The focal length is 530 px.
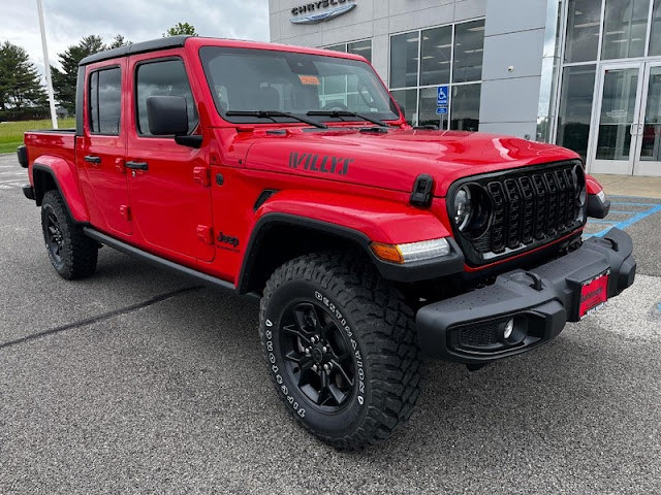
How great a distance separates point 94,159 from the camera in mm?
3861

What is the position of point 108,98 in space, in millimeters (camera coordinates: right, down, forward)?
(-1582, -1066, 3760)

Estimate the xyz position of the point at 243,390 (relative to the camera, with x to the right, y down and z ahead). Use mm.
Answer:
(-472, 774, 2850)

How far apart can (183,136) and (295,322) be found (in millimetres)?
1222

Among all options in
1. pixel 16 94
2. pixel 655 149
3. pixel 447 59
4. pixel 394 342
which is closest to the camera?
pixel 394 342

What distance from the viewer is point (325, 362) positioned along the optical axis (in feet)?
7.77

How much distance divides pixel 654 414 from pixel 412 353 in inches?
55.1

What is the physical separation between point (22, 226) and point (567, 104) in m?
12.2

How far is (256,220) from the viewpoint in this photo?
2.44m

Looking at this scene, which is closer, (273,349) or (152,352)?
(273,349)

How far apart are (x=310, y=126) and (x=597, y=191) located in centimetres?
166

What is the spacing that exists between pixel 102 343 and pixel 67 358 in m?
0.25

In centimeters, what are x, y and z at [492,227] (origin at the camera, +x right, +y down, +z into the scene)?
(66, -8, 216)

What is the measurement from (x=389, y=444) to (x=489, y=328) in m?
0.78

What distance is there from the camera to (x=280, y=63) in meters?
3.24

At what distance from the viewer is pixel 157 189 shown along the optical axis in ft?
10.6

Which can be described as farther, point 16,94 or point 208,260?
point 16,94

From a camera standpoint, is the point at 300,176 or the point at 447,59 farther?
the point at 447,59

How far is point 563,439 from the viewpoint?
2.39 metres

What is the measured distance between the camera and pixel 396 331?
2.07 meters

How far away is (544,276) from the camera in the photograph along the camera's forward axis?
2.27 meters

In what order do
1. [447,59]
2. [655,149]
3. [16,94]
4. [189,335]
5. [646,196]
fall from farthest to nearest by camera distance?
[16,94] → [447,59] → [655,149] → [646,196] → [189,335]

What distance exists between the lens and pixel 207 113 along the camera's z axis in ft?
9.34
